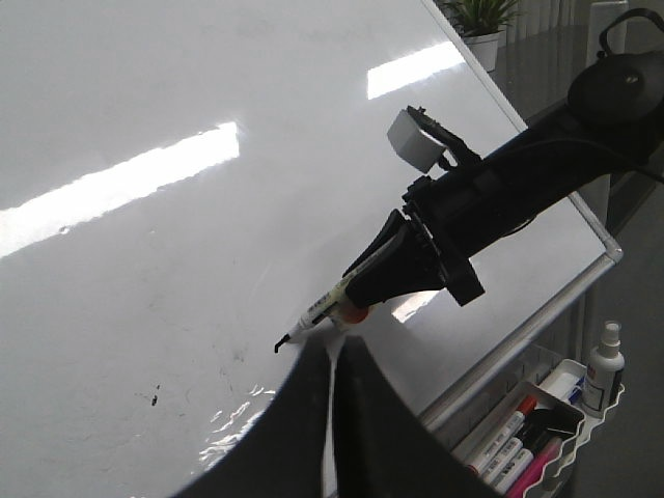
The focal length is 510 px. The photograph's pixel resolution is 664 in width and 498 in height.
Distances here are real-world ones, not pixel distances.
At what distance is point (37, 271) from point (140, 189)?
0.095 metres

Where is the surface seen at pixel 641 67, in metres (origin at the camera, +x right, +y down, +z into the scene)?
(0.195, -0.101, 0.326)

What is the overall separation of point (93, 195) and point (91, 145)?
0.044 metres

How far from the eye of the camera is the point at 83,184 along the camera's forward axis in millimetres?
390

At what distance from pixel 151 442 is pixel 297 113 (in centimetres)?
31.8

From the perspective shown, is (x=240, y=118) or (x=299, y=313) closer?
(x=299, y=313)

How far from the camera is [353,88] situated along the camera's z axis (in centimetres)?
56.1

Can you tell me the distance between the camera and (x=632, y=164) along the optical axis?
13.42 inches

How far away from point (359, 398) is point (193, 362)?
31.4 centimetres

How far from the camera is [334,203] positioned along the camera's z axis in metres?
0.484

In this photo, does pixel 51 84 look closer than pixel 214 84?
Yes

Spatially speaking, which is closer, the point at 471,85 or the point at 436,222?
the point at 436,222

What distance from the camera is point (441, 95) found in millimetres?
626

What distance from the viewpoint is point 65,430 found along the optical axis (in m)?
0.323

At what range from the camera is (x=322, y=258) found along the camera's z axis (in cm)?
45.3

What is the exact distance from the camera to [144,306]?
0.373m

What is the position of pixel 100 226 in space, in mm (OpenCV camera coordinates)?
(-173, -1, 382)

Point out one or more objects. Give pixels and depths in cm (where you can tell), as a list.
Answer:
- small spray bottle (604, 365): 63.8 cm
- potted plant (479, 21)
